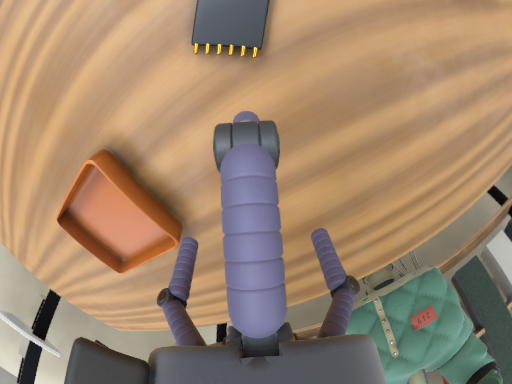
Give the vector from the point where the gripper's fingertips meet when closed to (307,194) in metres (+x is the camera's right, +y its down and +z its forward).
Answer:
(0.048, -0.009, 0.041)

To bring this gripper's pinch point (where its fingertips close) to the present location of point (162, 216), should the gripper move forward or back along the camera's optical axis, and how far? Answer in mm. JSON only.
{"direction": "forward", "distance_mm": 28}

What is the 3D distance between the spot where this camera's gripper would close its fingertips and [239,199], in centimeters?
9.1

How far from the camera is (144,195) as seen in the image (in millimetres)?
152

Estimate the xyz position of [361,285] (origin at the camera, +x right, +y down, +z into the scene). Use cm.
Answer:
(90.3, 80.0, 142.5)

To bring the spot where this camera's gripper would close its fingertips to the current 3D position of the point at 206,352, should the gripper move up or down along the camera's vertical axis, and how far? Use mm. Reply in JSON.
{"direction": "down", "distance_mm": 23}

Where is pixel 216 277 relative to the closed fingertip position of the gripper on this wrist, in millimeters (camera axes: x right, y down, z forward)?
(-50, 101, 113)

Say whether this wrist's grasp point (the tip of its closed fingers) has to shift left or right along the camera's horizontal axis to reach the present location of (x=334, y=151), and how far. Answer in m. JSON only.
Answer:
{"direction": "right", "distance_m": 0.065}

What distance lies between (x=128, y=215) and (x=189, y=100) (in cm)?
13.0

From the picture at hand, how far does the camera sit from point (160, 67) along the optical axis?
106 millimetres

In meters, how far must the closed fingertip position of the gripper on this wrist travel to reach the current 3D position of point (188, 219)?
0.08

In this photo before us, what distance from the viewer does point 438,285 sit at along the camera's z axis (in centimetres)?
32.0

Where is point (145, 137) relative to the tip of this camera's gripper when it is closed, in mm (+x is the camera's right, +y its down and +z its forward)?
(-83, -54, 2)

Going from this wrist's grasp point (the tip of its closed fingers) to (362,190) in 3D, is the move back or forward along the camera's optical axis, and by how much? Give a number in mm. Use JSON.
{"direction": "forward", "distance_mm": 42}

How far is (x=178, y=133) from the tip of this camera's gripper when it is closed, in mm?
77

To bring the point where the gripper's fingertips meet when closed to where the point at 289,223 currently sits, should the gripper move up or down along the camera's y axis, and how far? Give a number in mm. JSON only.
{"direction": "down", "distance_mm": 19}

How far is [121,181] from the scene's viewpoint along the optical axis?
13.4 centimetres

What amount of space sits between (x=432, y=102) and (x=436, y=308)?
48.4cm

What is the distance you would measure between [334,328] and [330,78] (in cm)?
15.1

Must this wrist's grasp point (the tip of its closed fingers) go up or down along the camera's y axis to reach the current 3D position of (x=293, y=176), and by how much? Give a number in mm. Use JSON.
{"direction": "up", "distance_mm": 24}
